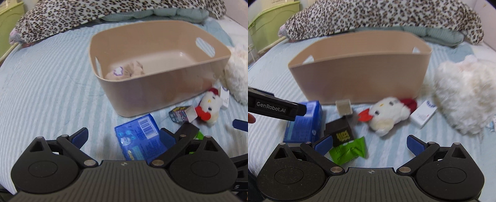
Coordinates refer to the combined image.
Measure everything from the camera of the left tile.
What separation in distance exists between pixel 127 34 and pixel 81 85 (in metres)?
0.181

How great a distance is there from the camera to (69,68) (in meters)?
0.327

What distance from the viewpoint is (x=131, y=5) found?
429 millimetres

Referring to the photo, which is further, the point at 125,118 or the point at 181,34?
the point at 181,34

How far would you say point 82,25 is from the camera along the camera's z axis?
1.726 ft

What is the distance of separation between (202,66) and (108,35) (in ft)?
0.726

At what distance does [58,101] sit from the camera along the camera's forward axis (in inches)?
10.36

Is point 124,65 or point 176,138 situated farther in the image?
point 124,65

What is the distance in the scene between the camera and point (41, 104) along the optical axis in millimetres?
262

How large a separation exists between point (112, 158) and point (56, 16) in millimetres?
729

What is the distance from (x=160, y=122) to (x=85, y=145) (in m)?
0.150

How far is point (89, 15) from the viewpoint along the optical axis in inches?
18.31

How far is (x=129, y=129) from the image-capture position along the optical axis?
7.01 inches

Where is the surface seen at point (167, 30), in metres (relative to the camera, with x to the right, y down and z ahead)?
(0.126, -0.204, 0.275)

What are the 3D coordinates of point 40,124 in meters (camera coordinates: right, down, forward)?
(-0.210, 0.059, 0.230)

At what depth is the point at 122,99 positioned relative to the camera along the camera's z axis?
16.9 centimetres

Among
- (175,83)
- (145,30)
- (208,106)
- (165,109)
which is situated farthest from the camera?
(145,30)
